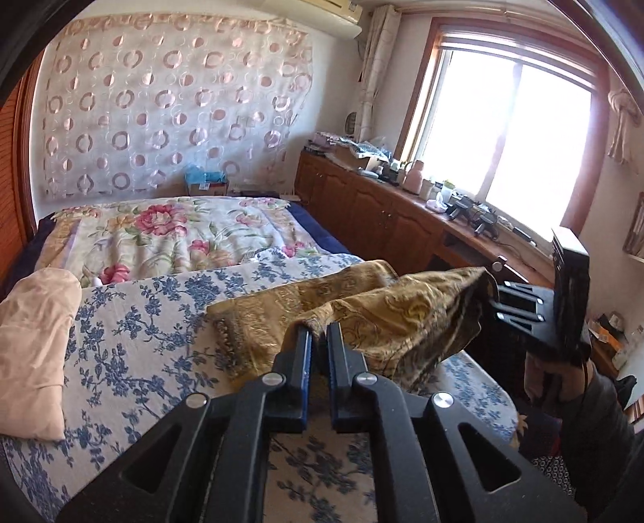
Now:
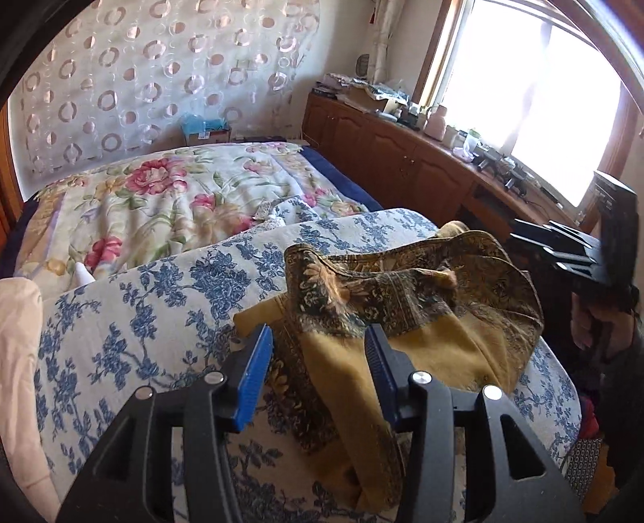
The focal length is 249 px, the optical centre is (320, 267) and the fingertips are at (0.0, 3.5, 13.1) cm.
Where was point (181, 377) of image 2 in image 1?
[171, 335]
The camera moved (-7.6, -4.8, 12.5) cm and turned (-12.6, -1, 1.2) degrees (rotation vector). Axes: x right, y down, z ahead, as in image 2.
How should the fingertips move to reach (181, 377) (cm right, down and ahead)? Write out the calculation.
Same point in image 1: (171, 335)
Lens distortion: large, but it mostly cancels out here
Corrected for the turn = (171, 335) rotated by (12.6, 1, -1.2) degrees = (183, 281)
Shift in y = 281 − 377 = -96 px
Pixels from centre = 281 − 267 = 14 px
Depth = (focal length × move down − pixels from centre × move ahead) ÷ shift = (249 × (-4.8) − 14 × 12.5) ÷ (-96) = (-1195.2 − 175) ÷ (-96) = -1370.2 ÷ (-96) = 14.3 cm
Right of the camera ≈ -9.8 cm
Down from the camera ≈ 7.7 cm
Offset = (right, down, depth) − fingertips = (-9.8, 7.7, 14.3) − (0.0, 3.5, 13.1) = (-9.8, 4.2, 1.2) cm
Would closing now pinch that exact spot? no
